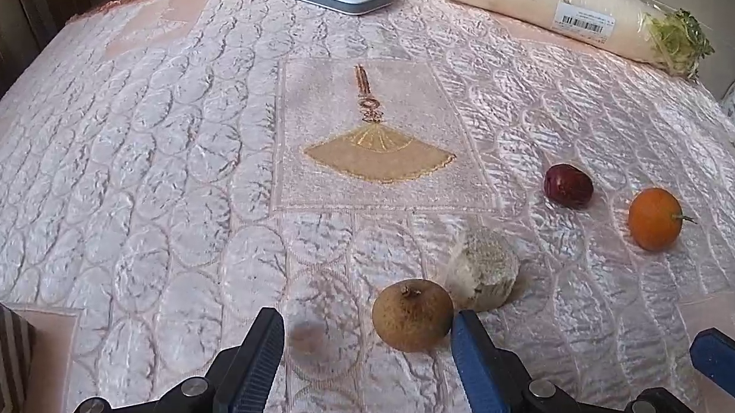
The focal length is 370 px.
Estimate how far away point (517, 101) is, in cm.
21.9
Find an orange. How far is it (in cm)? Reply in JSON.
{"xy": [656, 216], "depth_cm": 14.0}
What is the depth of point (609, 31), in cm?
24.8
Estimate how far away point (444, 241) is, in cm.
15.7
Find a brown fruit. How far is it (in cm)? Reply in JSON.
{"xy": [411, 315], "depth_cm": 11.6}
